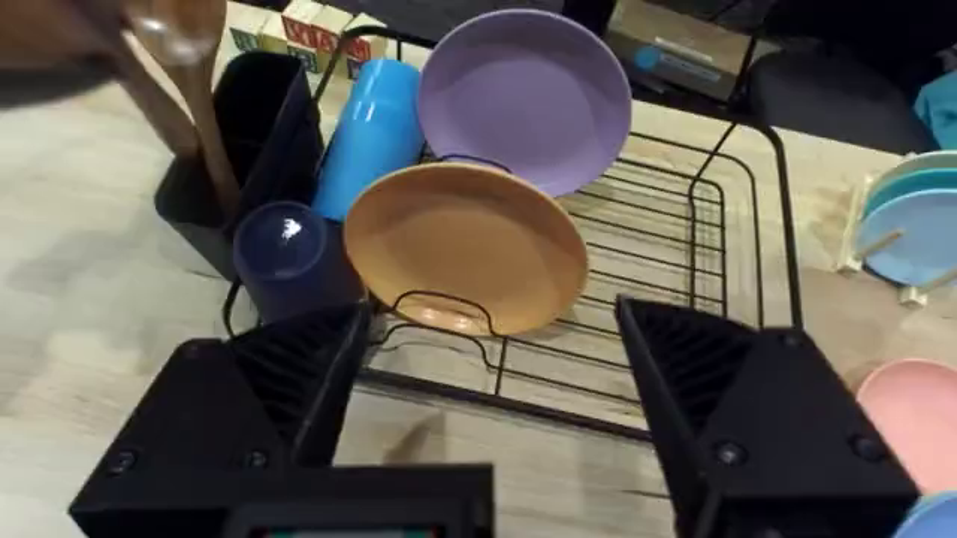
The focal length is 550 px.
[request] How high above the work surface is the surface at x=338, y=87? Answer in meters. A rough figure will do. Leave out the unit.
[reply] 0.00
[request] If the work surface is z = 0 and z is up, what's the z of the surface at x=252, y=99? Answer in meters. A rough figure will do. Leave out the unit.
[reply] 0.09
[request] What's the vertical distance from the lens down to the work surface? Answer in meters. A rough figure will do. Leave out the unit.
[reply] 0.44
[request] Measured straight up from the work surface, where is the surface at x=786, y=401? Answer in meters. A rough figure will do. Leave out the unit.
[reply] 0.35
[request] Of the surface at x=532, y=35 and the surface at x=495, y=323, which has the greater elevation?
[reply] surface at x=532, y=35
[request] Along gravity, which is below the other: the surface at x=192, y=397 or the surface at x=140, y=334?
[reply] surface at x=140, y=334
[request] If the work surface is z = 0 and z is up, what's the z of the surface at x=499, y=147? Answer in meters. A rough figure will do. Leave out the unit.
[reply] 0.05
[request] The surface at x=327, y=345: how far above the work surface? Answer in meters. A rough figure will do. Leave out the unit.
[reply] 0.32
